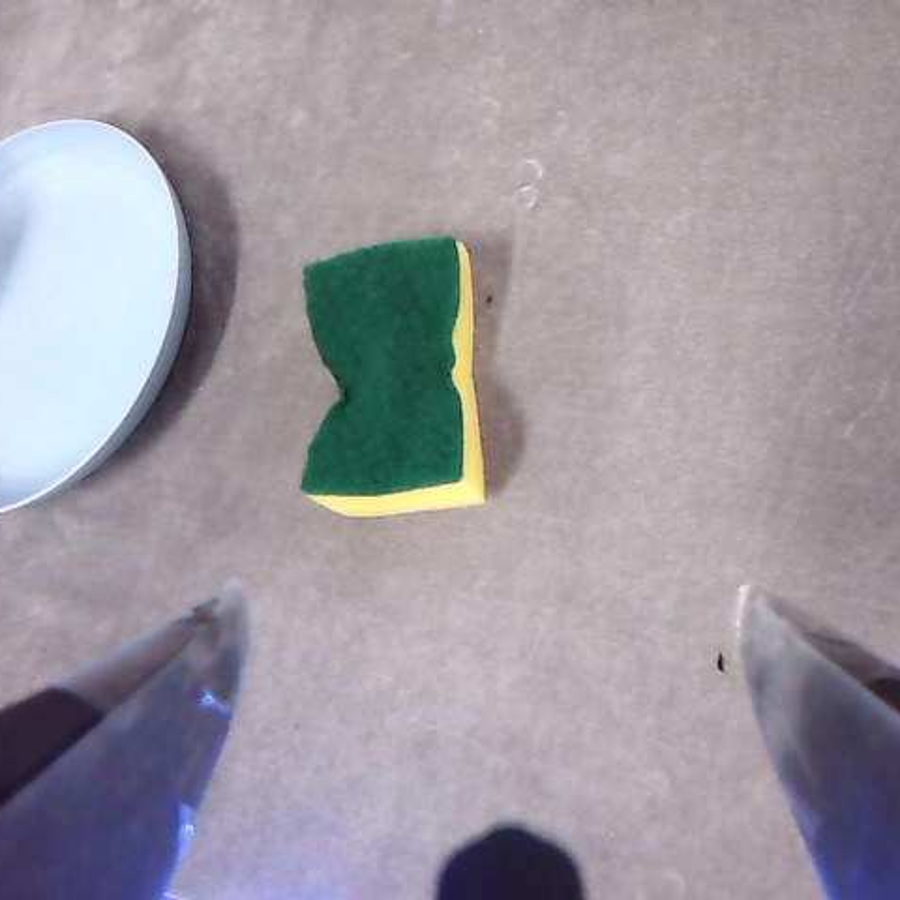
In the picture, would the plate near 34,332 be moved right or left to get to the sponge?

Right

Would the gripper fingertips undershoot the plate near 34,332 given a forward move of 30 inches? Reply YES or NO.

NO

